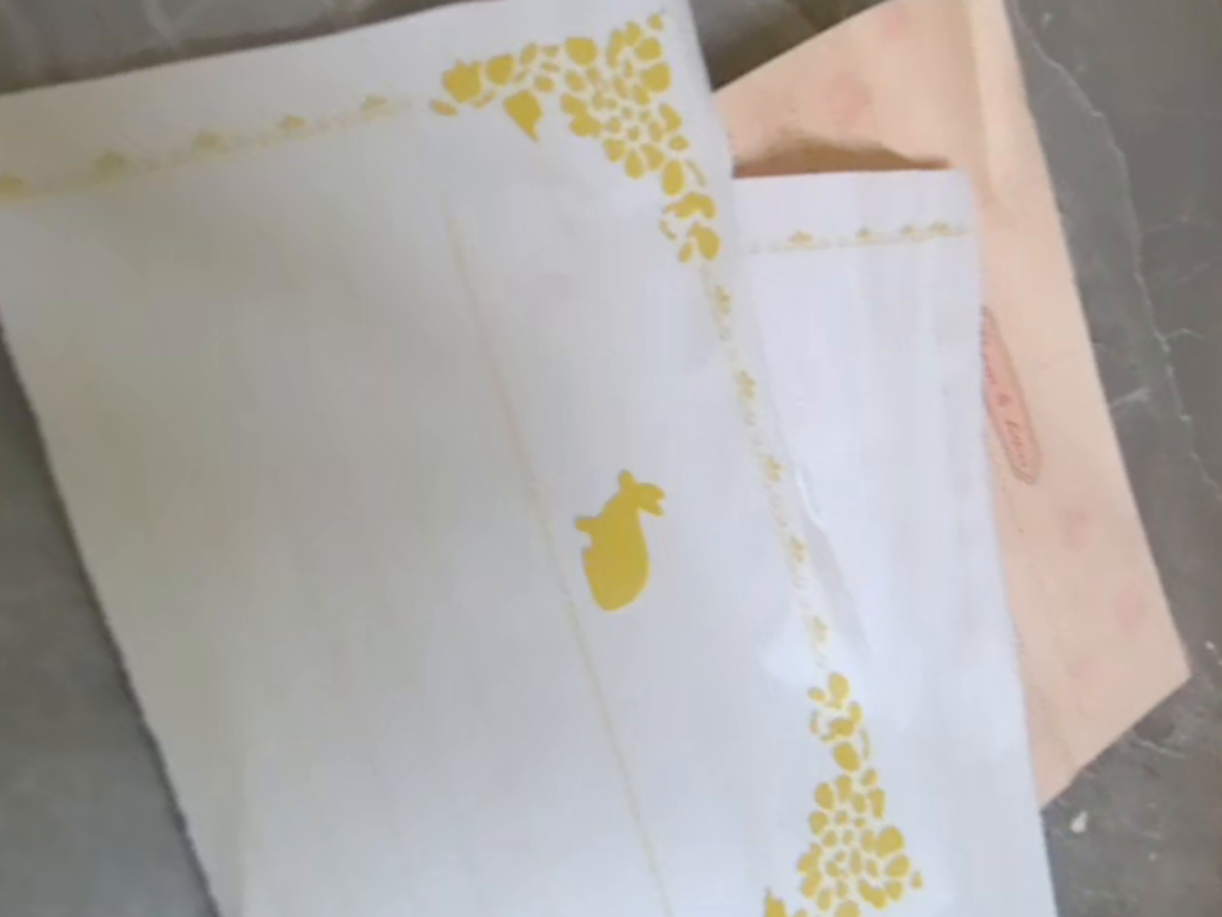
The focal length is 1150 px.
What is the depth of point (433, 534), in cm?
15.2
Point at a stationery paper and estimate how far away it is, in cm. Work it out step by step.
Pixel: (364, 268)
Opposite edges: (152, 726), (799, 503)
Size in the image = √((799 - 152)² + (726 - 503)²) = 684 px
Real size ≈ 9.5 cm
Distance = focal length · real size / size in the image = 1150 · 9.5 / 684 = 16.0 cm
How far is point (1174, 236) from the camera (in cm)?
27.7
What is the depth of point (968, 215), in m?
0.193
